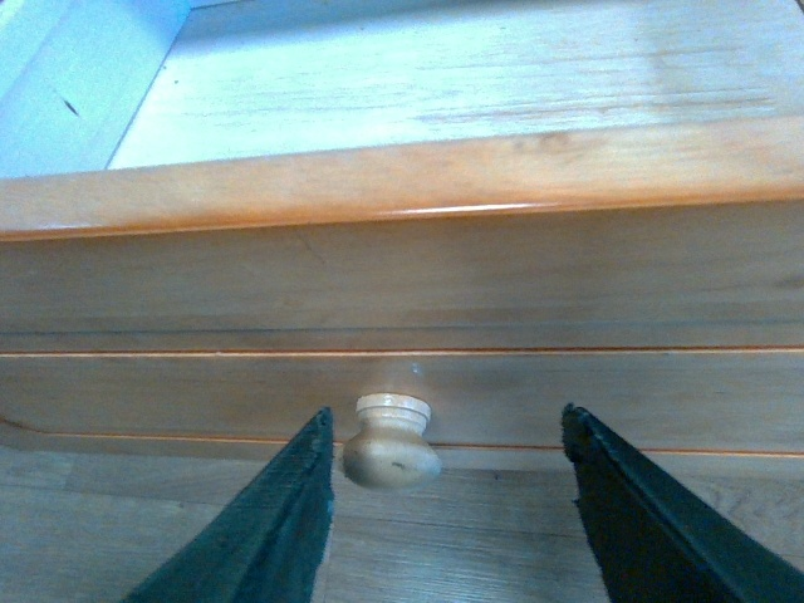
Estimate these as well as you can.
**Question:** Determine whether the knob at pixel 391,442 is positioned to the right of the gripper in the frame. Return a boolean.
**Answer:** False

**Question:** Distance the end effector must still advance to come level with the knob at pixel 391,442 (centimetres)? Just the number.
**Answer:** 0.5

